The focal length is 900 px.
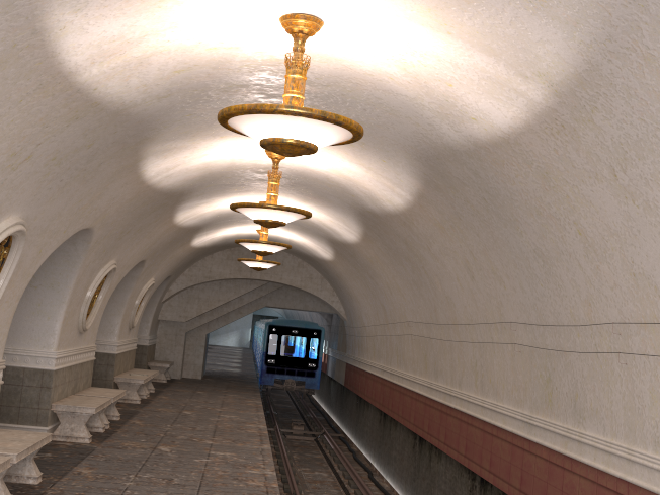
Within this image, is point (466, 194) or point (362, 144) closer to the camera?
point (466, 194)

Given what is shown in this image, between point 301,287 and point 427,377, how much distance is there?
36.3 feet

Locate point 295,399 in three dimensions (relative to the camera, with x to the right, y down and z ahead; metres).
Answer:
(-1.39, 6.04, 35.62)

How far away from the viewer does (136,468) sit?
10.9m

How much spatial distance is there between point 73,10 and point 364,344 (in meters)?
17.5

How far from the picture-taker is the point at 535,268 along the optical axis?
329 inches

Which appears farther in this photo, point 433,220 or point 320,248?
point 320,248

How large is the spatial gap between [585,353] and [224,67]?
391 centimetres

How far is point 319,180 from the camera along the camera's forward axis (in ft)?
41.3

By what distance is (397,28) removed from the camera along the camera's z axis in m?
6.05

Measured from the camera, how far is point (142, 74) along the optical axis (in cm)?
700

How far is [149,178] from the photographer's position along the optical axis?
10992 mm

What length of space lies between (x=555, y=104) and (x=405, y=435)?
11.5m

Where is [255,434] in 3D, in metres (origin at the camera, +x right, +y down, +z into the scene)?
(-1.26, 3.18, 15.17)

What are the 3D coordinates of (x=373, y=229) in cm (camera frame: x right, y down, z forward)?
(67, -28, 1403)

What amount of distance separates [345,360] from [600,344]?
19103 millimetres

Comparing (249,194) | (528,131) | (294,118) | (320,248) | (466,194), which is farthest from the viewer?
(320,248)

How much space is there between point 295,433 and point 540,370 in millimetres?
16877

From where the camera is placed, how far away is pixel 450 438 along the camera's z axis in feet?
41.3

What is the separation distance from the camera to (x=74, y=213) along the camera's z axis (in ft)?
32.4

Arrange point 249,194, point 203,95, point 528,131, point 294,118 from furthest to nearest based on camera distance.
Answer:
point 249,194 → point 203,95 → point 528,131 → point 294,118

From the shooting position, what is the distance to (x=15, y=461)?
321 inches

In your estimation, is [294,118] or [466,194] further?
[466,194]
